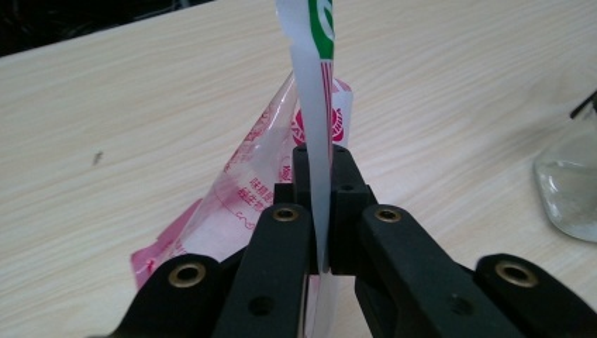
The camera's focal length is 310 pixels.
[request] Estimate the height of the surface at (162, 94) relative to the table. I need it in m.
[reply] 0.000m.
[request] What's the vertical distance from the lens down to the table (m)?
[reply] 0.202m.
